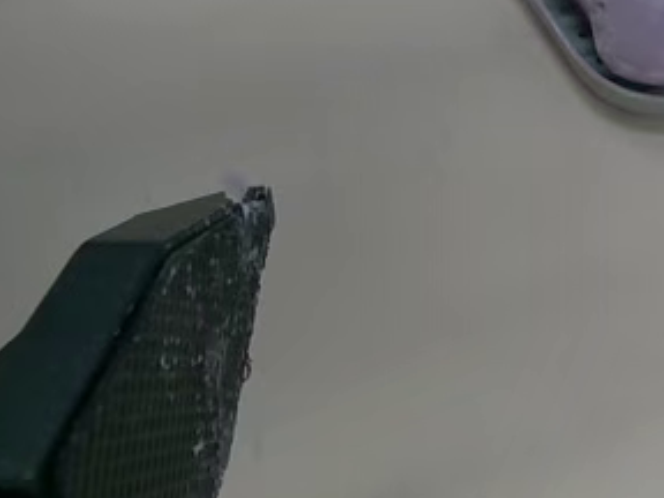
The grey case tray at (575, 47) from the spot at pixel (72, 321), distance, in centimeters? 19.4 cm
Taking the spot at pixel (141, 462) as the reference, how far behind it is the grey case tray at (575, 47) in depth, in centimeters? 16.2 cm
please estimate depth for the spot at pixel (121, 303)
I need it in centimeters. 7.3 cm
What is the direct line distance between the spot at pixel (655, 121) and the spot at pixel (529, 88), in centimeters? 3.5 cm
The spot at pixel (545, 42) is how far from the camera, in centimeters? 24.9 cm
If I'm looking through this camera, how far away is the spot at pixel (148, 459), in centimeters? 7.4 cm
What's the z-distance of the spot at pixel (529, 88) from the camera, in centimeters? 23.6 cm
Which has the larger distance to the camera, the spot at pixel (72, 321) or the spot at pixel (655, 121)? the spot at pixel (655, 121)
